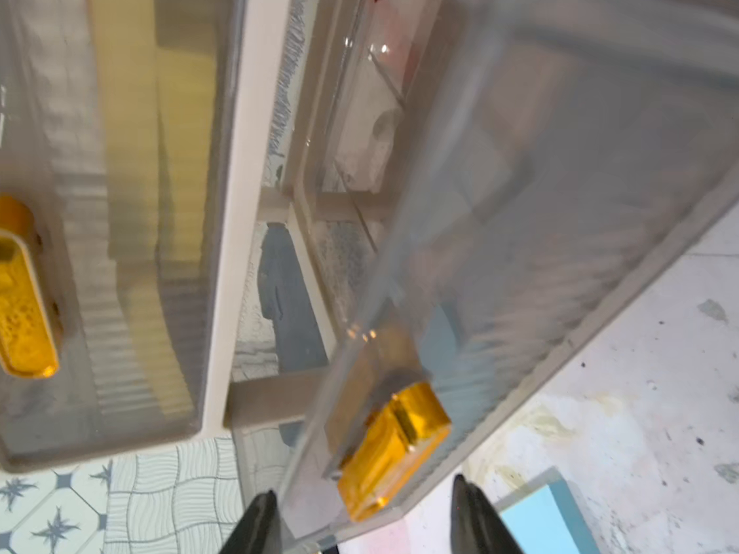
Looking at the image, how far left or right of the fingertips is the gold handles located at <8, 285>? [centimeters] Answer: Left: 8.7 centimeters.
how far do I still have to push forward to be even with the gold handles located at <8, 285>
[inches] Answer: About 1.2 inches.
